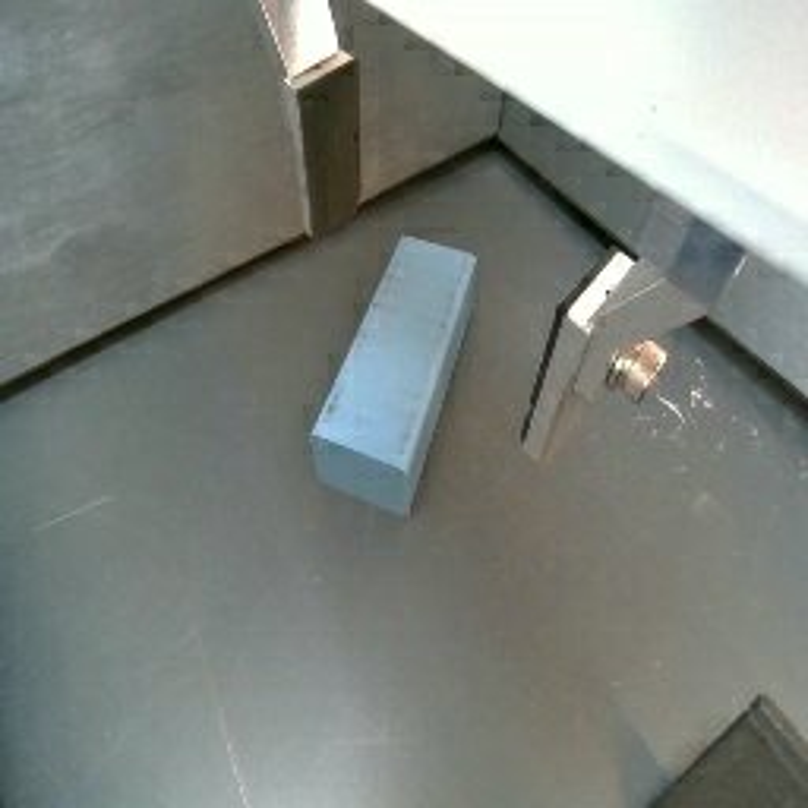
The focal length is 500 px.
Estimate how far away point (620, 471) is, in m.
0.207
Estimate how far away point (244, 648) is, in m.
0.176
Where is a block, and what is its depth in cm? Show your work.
Position in the image: (370, 437)
Edge pixels: (348, 358), (444, 387)
Size in pixels = sqrt((444 - 348)^2 + (387 - 358)^2) = 100 px
Actual size ≈ 4.1 cm
Distance from the camera = focal length * actual size / size in pixels = 500 * 4.1 / 100 = 20.5 cm
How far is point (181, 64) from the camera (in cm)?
24.9
